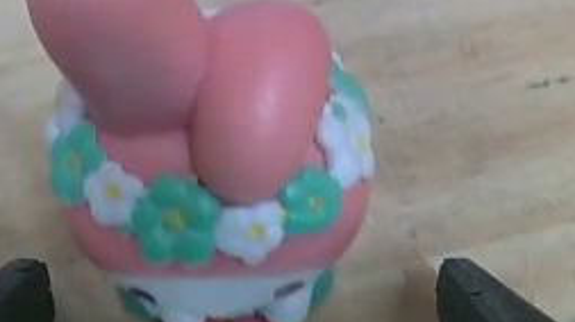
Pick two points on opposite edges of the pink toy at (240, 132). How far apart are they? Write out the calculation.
Physical span ≈ 4.1 cm
Endpoints: (53, 159), (368, 115)
Span in the image = √((368 - 53)² + (159 - 115)²) = 318 px
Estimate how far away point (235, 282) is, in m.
0.113
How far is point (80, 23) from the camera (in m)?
0.092
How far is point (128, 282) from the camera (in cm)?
11.6
